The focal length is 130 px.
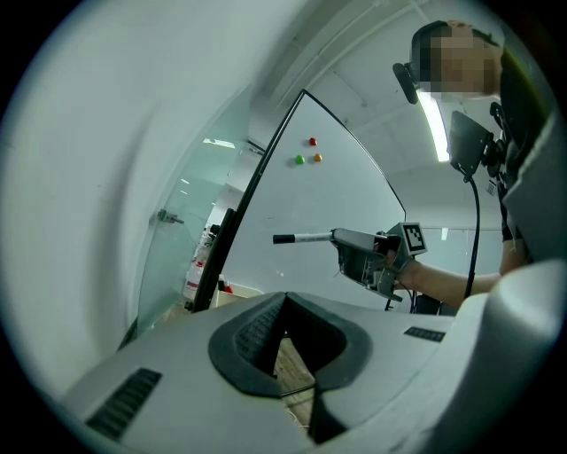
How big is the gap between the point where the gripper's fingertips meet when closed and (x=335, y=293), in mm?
455

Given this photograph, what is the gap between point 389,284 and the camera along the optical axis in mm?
186

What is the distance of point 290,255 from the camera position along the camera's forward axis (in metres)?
0.37

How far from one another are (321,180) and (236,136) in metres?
1.40

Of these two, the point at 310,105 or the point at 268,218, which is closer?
the point at 268,218

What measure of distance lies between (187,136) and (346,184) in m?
0.92

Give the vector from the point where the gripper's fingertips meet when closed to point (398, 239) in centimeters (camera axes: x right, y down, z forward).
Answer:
(19.5, -2.9, 8.3)

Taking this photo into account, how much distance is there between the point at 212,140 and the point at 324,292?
128.4cm

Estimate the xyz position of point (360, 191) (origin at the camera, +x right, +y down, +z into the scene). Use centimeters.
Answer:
(33.9, -15.1, 53.3)

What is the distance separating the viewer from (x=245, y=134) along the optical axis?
155.3cm

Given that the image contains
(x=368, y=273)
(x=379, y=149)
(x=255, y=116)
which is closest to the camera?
(x=368, y=273)

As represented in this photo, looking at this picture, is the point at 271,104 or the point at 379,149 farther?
the point at 379,149

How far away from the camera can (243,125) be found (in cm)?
132.9

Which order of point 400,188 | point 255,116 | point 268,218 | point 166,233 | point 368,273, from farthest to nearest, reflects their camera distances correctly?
point 400,188 → point 255,116 → point 166,233 → point 268,218 → point 368,273

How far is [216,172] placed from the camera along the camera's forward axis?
127.9 cm

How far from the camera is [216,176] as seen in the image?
52.27 inches

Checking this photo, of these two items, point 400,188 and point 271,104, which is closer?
point 271,104

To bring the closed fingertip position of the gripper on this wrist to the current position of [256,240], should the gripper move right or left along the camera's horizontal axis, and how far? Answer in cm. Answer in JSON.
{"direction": "left", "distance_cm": 7.5}

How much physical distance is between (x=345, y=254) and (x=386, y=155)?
350.8 centimetres

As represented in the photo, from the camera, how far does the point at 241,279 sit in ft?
1.02

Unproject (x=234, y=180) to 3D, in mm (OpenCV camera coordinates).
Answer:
(-1212, -1137, 3118)

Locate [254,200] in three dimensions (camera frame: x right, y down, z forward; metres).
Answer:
(-0.071, -0.063, 0.326)

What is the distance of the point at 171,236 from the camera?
2.786ft

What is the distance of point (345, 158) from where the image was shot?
0.49m

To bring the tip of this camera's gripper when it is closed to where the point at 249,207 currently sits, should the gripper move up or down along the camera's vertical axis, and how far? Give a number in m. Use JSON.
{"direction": "up", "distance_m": 0.100}

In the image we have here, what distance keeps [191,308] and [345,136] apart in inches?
31.93

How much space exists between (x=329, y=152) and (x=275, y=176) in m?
0.25
